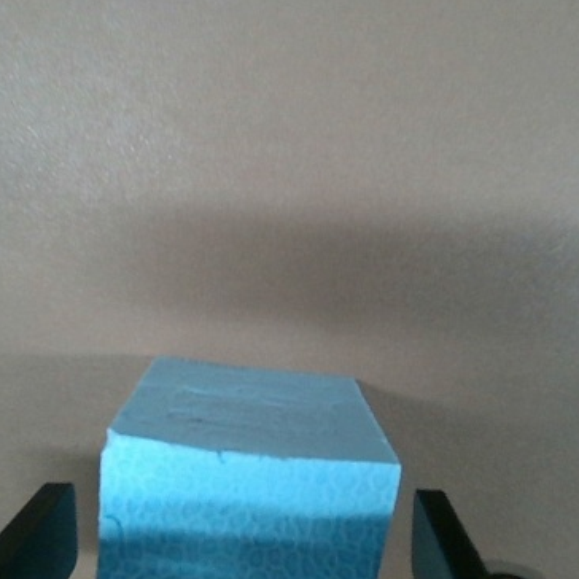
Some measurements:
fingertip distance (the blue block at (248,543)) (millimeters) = 50
